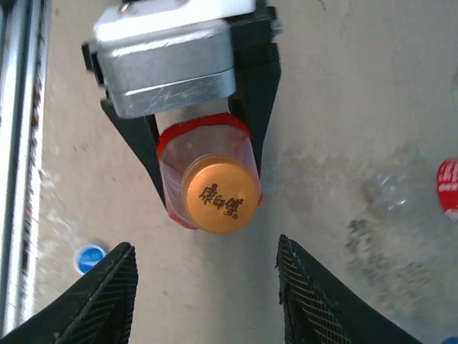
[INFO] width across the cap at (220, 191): 2.8 centimeters
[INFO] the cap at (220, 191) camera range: 11.8 centimeters
